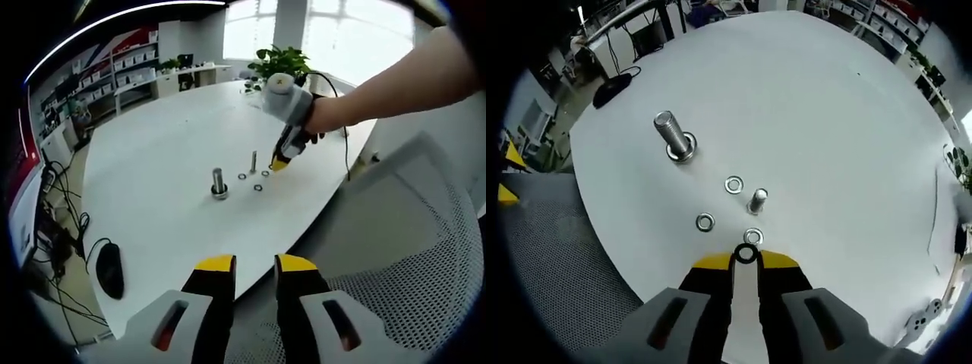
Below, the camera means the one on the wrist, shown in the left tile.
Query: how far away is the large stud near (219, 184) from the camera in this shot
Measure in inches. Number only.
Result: 12.1
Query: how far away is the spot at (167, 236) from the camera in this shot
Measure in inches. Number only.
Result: 10.4
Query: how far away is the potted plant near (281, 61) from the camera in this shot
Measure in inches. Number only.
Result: 31.1
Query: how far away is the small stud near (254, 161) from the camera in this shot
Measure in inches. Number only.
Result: 14.5
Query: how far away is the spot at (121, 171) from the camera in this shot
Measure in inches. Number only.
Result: 14.7
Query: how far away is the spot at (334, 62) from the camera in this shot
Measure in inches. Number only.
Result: 74.7
